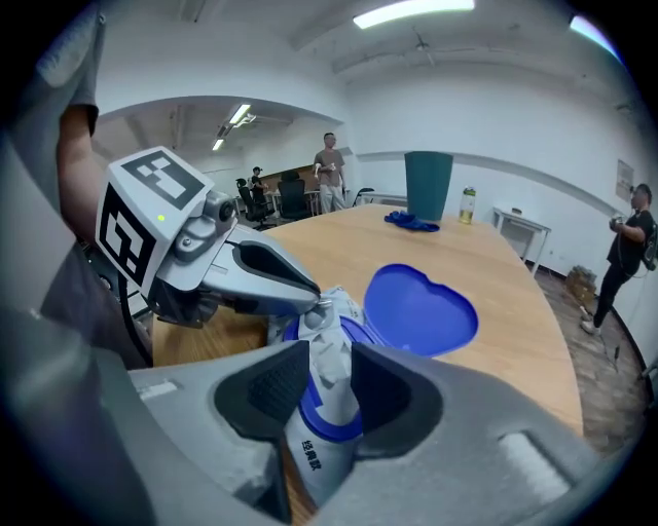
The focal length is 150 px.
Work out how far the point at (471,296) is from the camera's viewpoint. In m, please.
Looks like 0.193 m.
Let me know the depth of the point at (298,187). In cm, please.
About 259.6 cm.
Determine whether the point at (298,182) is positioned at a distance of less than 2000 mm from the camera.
No
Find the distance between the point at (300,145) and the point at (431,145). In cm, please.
Best guess: 304.1 cm.
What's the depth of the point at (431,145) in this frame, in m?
That's 1.828 m.
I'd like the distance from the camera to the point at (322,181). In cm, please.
I'd estimate 257.7 cm.
